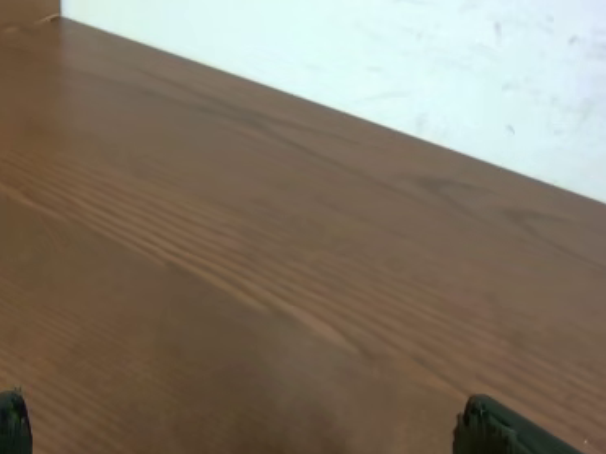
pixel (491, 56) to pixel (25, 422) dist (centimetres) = 55.4
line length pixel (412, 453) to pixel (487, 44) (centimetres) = 41.5
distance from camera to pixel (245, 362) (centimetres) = 29.9
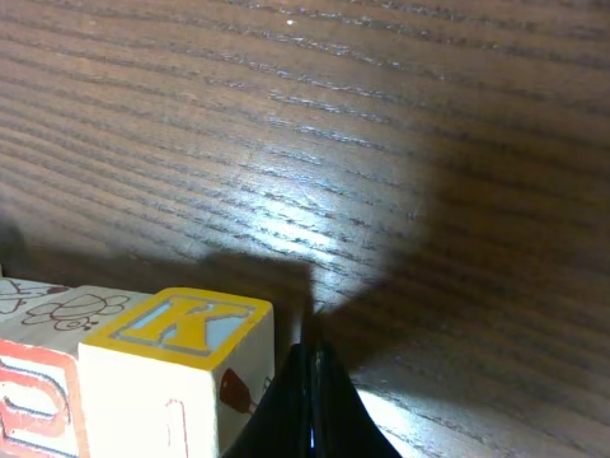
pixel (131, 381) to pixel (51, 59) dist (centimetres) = 8.3
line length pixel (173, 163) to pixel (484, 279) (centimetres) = 7.4
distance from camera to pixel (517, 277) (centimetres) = 8.0
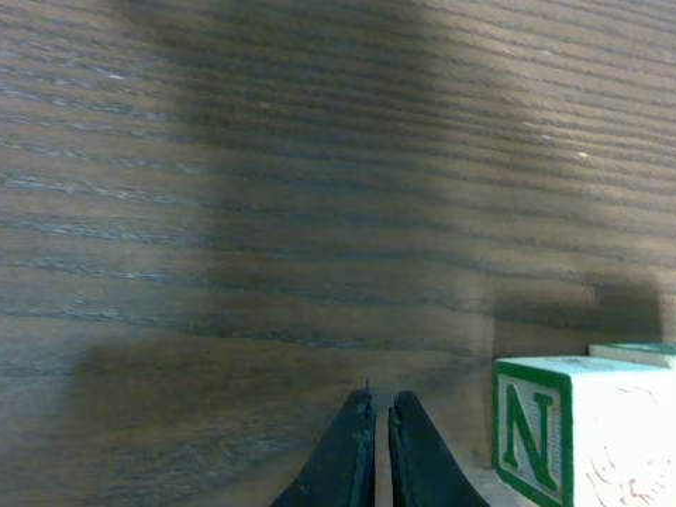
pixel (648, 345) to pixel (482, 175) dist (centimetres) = 6.6
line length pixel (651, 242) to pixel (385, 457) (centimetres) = 10.3
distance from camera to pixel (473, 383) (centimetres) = 11.3
